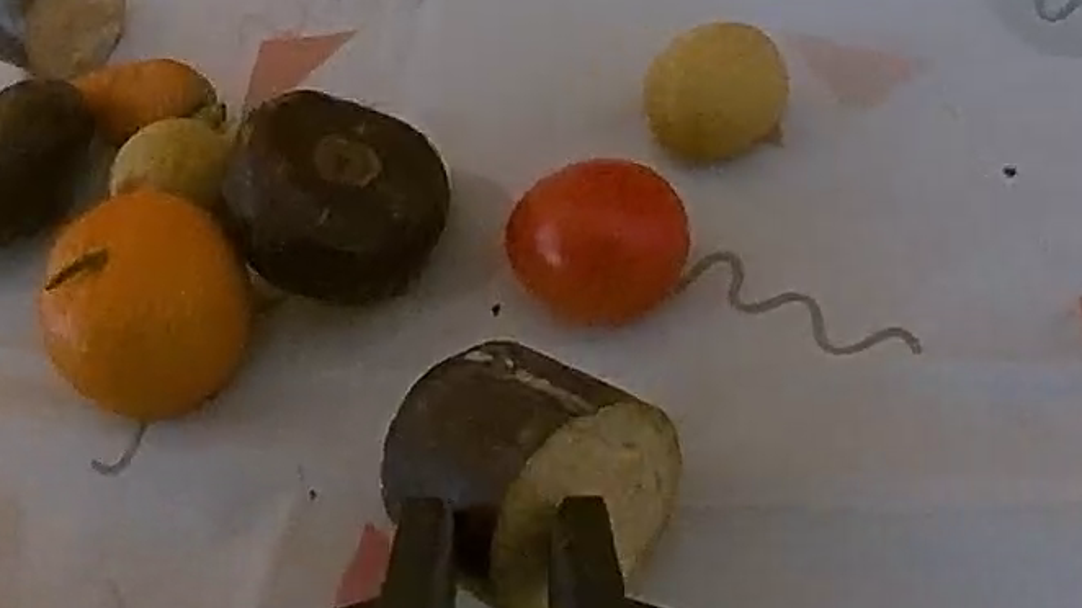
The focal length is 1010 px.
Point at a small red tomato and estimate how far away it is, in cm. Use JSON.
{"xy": [597, 242], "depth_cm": 16.4}
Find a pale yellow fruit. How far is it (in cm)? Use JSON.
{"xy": [715, 87], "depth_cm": 18.3}
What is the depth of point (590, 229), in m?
0.164
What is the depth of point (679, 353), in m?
0.168
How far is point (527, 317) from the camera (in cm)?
17.8
